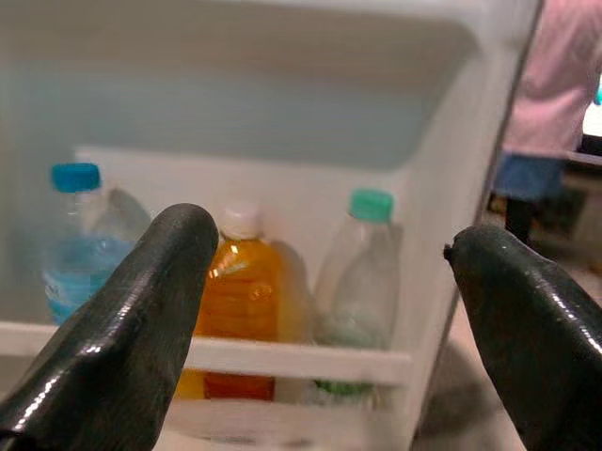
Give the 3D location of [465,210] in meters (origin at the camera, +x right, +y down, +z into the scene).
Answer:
(0.086, -0.007, 0.198)

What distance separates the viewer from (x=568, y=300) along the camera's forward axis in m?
0.066

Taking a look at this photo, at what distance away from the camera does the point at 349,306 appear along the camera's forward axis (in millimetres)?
281

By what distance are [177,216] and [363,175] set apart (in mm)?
203

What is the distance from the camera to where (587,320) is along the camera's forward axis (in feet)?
0.205

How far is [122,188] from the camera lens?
27.9 centimetres

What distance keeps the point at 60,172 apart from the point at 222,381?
185 mm

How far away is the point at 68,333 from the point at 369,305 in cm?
23.6

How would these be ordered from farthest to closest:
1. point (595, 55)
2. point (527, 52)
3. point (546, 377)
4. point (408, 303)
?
point (595, 55)
point (408, 303)
point (527, 52)
point (546, 377)

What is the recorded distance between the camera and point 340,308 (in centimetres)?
28.4

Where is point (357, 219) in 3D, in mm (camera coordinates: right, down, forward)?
(39, -3, 260)

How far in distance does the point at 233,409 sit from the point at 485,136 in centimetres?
24.8

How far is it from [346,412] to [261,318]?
9.2 centimetres

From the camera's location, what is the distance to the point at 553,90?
3.208 ft

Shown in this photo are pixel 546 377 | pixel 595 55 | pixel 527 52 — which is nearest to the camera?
pixel 546 377

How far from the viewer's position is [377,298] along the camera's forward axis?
10.64 inches

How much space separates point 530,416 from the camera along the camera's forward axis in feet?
0.232

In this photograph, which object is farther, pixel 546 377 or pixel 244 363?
pixel 244 363

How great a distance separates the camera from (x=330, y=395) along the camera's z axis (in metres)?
0.276

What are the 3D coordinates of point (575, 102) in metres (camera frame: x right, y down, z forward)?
(0.715, -0.316, 0.976)

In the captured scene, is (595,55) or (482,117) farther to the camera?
(595,55)

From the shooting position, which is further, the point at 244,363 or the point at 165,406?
the point at 244,363

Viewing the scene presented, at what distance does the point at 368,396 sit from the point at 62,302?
0.728 feet
